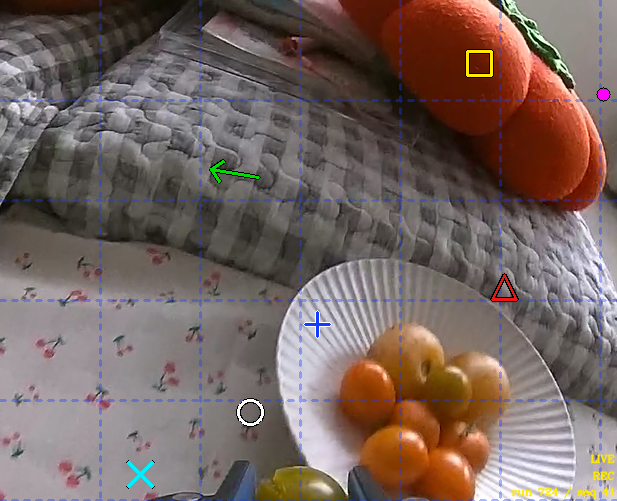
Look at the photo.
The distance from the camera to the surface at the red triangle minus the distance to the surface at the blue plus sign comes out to 7.7 cm.
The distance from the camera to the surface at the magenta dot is 204.6 cm.
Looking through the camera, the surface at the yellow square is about 38.7 cm away.
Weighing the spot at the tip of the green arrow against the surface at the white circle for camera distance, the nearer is the surface at the white circle.
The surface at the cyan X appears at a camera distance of 23.7 cm.
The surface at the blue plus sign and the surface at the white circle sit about 6.4 cm from each other.
